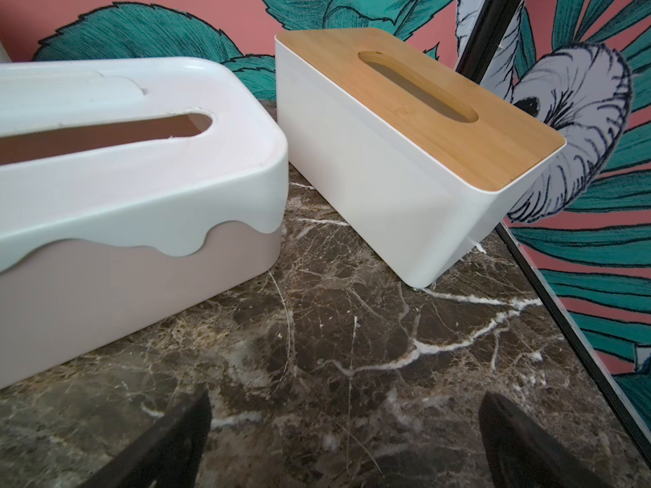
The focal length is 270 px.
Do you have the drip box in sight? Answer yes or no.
Yes
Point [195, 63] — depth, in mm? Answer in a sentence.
It's about 189 mm away.
